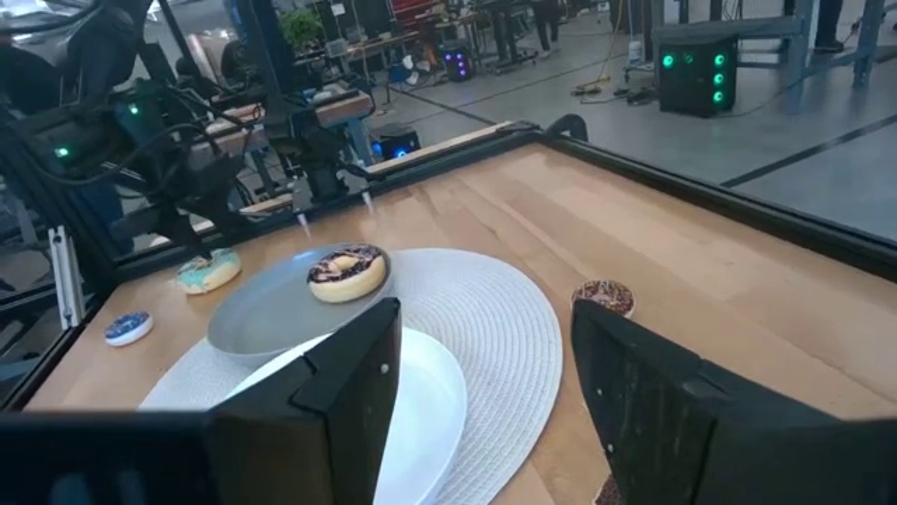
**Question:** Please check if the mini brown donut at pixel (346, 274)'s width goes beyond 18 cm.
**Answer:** Nope.

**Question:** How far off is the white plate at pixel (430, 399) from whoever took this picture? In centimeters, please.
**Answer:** Around 31.5 cm.

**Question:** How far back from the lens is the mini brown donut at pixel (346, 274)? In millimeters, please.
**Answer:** Around 458 mm.

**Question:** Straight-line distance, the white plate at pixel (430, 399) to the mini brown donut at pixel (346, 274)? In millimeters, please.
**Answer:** Around 186 mm.

